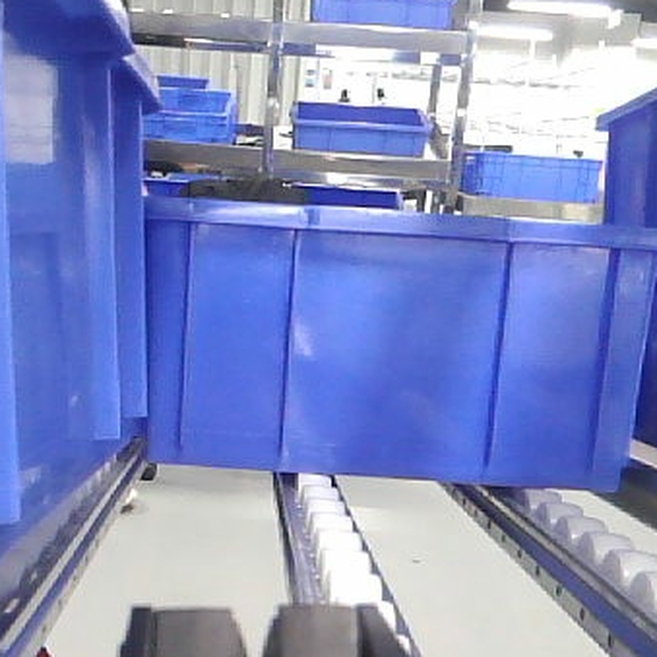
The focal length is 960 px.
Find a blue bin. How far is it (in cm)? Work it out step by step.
Pixel: (330, 340)
Edge pixels: (398, 476), (414, 214)
Size in pixels = sqrt((414 - 398)^2 + (476 - 214)^2) = 262 px
Actual size: about 16.9 cm
Distance from the camera = focal length * actual size / size in pixels = 960 * 16.9 / 262 = 61.9 cm
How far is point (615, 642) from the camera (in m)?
0.445
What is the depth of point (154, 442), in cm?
64.2
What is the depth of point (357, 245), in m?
0.614
